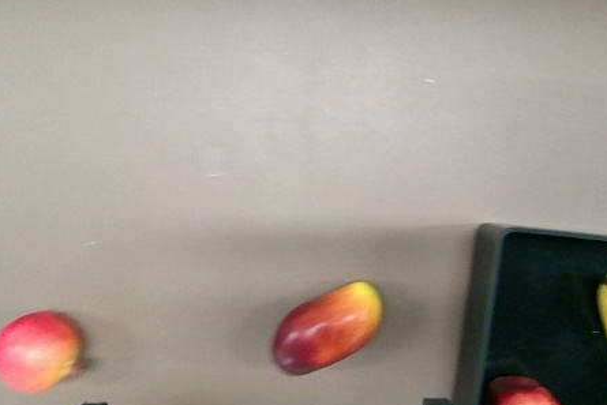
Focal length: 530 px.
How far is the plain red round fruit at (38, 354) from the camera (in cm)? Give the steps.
True span ~ 7.6 cm
Opposite edges: (20, 316), (54, 385)
Apparent span = sqrt((54 - 20)**2 + (385 - 316)**2) = 77 px
Distance = focal length * true span / apparent span = 530 * 7.6 / 77 = 52.3 cm
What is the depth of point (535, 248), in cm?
53.7
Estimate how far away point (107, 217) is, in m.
0.553
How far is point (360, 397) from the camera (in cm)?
56.4
